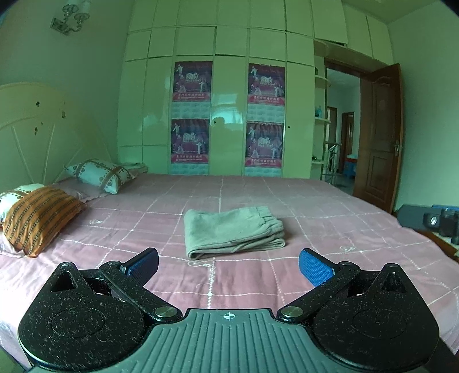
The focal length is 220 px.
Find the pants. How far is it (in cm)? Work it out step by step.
Position in the image: (233, 231)
Opposite edges: (184, 236), (282, 222)
Span in the image = sqrt((282 - 184)^2 + (236 - 222)^2) = 99 px
True span: about 30.0 cm
Distance = focal length * true span / span in the image = 220 * 30.0 / 99 = 66.7 cm
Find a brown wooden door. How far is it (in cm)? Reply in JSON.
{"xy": [378, 138], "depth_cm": 225.9}
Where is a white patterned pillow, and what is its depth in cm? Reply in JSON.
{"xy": [100, 175], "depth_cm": 103.8}
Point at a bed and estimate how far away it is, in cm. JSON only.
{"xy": [315, 207], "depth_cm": 96.1}
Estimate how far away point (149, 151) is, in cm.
205.9
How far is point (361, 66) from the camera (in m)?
2.10
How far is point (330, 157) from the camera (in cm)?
437.1
